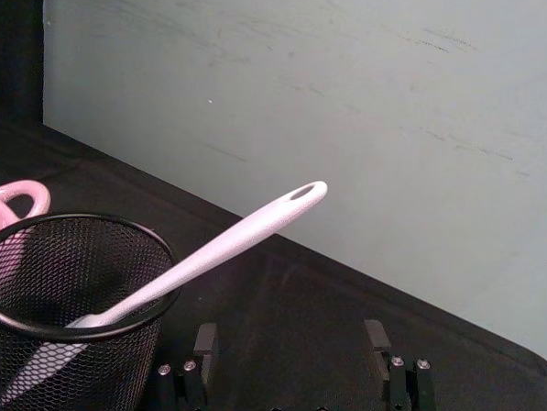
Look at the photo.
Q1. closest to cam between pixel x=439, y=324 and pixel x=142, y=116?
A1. pixel x=439, y=324

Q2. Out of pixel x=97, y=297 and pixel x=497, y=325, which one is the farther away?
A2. pixel x=497, y=325

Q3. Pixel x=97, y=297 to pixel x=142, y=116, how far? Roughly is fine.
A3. 64 cm

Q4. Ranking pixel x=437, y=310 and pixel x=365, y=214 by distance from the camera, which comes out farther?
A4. pixel x=365, y=214

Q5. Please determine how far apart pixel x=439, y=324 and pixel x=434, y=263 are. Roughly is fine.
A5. 36 cm

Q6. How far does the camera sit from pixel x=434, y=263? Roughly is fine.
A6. 72 cm

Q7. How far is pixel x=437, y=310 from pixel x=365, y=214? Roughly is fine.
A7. 33 cm

